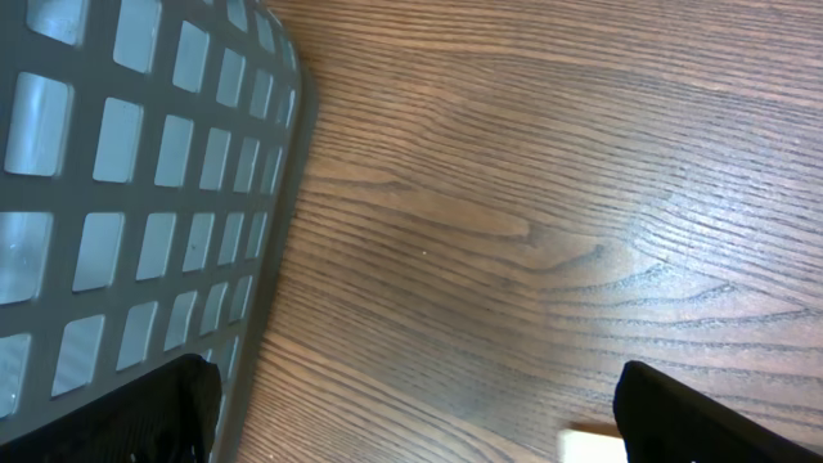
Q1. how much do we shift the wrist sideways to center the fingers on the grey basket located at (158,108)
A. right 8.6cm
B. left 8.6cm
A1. B

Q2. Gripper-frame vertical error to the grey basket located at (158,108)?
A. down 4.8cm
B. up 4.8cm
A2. B

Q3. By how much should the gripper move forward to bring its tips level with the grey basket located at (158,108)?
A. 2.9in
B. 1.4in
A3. A

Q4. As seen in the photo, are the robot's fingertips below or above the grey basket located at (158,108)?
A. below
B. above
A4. A

